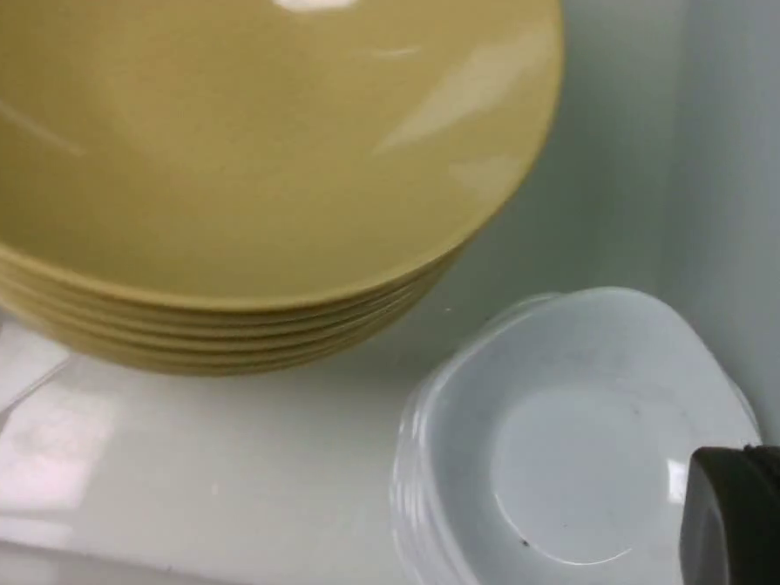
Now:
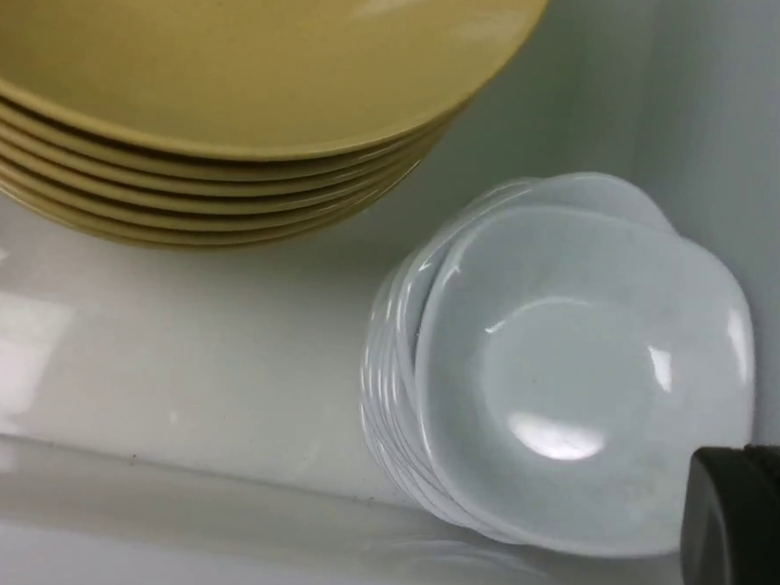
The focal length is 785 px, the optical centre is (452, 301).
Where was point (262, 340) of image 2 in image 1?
[292, 449]
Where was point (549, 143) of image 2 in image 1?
[576, 243]
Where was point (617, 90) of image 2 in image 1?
[643, 188]
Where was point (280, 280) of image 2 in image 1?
[310, 388]
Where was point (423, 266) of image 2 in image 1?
[440, 382]
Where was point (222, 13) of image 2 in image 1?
[246, 148]
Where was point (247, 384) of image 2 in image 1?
[277, 495]
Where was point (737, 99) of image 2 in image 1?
[759, 200]
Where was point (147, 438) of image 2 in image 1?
[179, 550]
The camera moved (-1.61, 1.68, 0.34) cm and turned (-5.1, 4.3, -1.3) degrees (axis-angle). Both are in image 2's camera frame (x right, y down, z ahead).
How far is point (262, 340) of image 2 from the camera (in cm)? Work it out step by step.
In image 1: (292, 449)
Lens distortion: small
With the camera's turn undone = (292, 449) rotated by (5.1, -4.3, 1.3) degrees = (229, 375)
Disparity in y = 375 - 340 = 35 px
Pixels from centre = 375 - 301 = 74 px
Depth = (focal length · move down - pixels from centre · move ahead) / disparity = (785 · 1.68 - 74 · 0.34) / 35 = (1318.8 - 25.16) / 35 = 1293.64 / 35 = 37.0 cm
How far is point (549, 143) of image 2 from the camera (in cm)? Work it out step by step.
In image 1: (576, 243)
Lens distortion: small
With the camera's turn undone = (576, 243) rotated by (5.1, -4.3, 1.3) degrees = (519, 175)
Disparity in y = 175 - 143 = 32 px
Pixels from centre = 175 - 301 = -126 px
Depth = (focal length · move down - pixels from centre · move ahead) / disparity = (785 · 1.68 - (-126) · 0.34) / 32 = (1318.8 - (-42.84)) / 32 = 1361.64 / 32 = 42.6 cm
